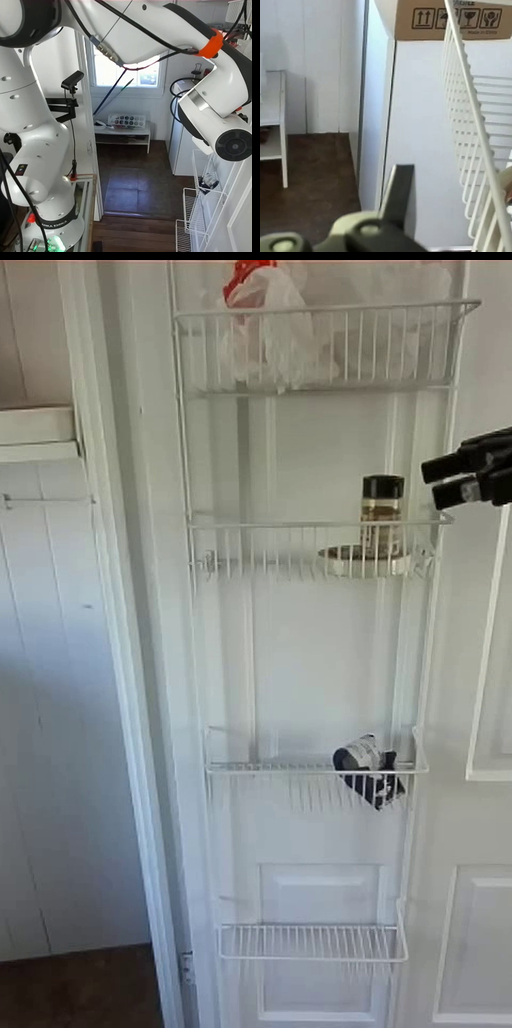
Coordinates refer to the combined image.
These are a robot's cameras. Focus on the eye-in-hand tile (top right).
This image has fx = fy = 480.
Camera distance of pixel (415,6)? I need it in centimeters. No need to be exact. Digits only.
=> 95
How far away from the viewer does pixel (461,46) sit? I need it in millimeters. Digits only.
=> 304
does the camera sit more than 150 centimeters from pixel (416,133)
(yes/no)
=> No.
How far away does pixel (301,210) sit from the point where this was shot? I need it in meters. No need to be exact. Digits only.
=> 1.63
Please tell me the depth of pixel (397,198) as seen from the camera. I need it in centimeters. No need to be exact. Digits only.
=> 13
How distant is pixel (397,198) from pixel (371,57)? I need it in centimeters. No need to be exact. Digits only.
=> 111
